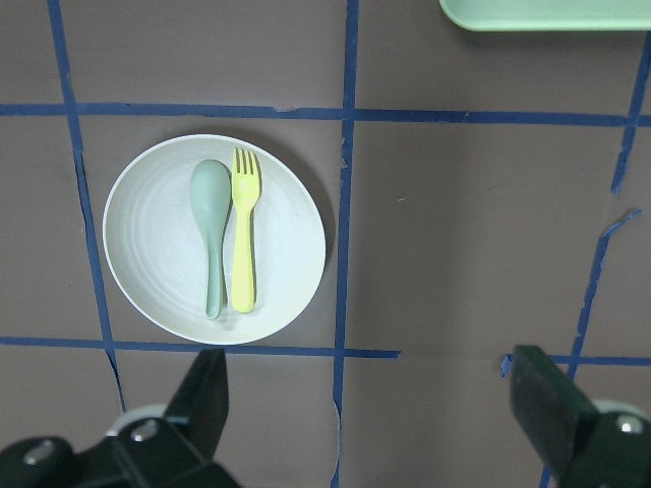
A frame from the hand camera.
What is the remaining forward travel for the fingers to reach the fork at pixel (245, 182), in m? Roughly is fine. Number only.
0.26
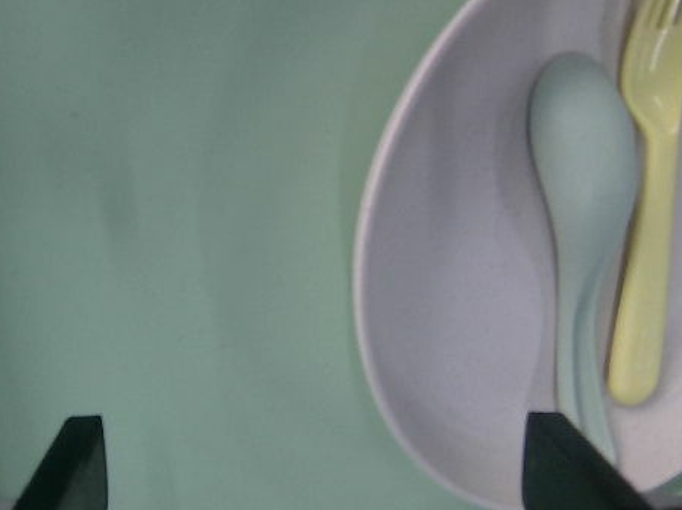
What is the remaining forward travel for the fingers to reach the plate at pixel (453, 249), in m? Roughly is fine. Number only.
0.07
